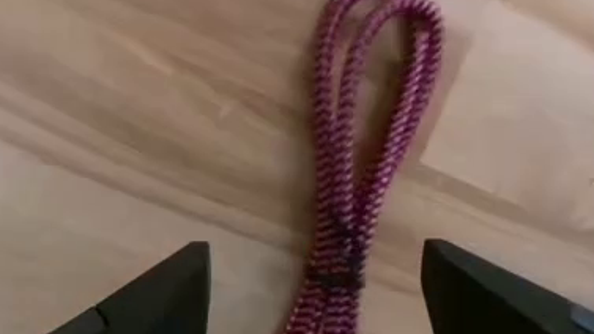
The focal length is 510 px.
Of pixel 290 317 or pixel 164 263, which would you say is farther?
pixel 290 317

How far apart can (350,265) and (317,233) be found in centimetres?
1.1

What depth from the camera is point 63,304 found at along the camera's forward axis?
11.8 centimetres

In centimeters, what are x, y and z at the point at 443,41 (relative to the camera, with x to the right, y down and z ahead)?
(3.7, -3.2, 13.1)

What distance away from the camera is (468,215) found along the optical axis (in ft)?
0.445

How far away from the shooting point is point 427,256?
0.105 m

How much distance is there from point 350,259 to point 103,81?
7.2 cm

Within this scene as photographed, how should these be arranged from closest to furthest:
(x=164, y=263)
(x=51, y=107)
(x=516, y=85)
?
(x=164, y=263) < (x=51, y=107) < (x=516, y=85)

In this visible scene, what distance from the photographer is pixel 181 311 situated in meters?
0.080

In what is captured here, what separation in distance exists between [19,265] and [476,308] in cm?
9.9

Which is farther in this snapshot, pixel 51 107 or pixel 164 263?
pixel 51 107

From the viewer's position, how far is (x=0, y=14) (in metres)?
0.111

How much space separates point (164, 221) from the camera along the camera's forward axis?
0.396 ft

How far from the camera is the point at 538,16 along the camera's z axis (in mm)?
135

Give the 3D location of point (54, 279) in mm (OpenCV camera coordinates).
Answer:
(-57, 26, 117)

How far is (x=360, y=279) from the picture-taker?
0.418ft
